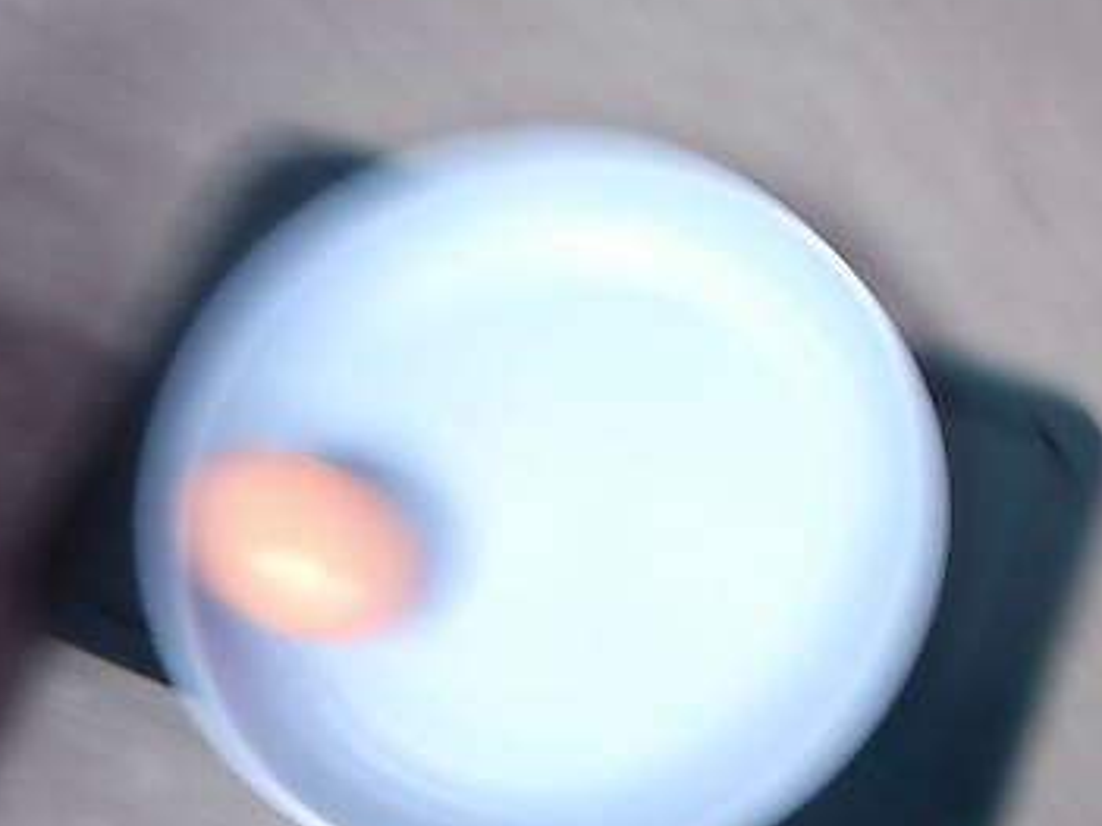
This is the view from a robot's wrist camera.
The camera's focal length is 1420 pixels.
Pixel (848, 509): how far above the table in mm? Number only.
19
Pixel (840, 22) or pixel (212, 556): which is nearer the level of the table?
pixel (840, 22)
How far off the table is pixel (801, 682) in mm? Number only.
20
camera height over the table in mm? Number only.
367
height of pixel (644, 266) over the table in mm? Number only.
18
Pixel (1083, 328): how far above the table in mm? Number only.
0
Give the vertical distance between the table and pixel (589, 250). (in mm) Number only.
19
